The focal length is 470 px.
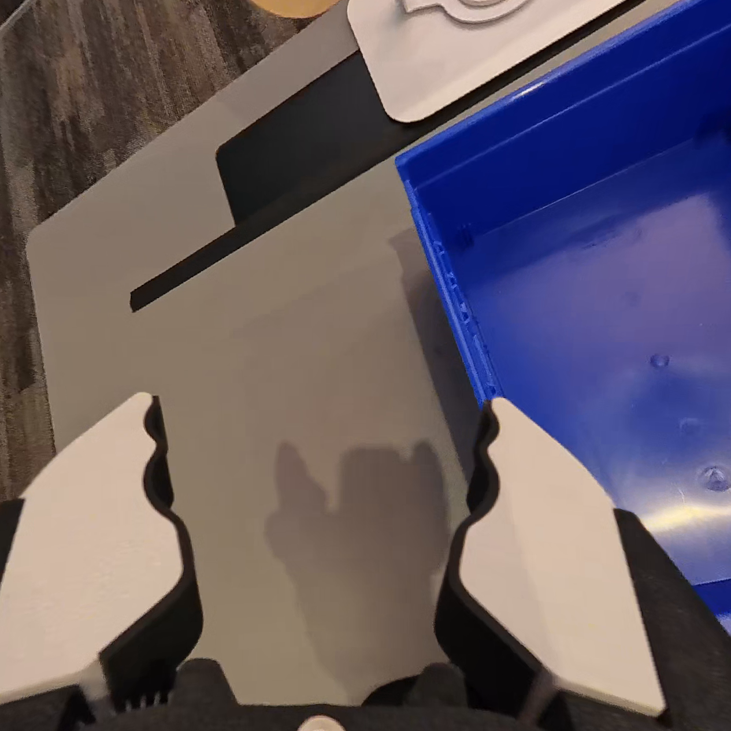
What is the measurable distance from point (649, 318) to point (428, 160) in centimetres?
17.2

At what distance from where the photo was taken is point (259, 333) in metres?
0.41

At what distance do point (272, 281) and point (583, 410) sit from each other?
0.27m

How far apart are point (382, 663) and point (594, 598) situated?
0.29 m

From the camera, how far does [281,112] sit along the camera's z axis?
18.43 inches

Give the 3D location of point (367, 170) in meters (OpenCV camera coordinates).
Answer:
(-0.002, -0.162, 0.420)

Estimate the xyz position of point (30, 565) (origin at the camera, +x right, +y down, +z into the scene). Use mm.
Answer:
(-53, 31, 65)

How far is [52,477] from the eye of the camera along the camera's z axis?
83 millimetres

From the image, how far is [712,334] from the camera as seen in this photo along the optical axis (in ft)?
1.01

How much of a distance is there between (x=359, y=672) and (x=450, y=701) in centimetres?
31.3

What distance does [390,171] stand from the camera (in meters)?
0.41

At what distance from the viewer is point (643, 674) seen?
60 millimetres

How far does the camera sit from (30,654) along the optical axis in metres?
0.05

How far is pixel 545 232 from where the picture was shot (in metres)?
0.36

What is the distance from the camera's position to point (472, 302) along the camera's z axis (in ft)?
1.18

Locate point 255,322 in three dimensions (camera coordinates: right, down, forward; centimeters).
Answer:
(-10.1, -3.5, 41.6)

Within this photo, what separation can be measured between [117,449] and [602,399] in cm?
30.0

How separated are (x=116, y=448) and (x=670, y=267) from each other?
1.133 feet
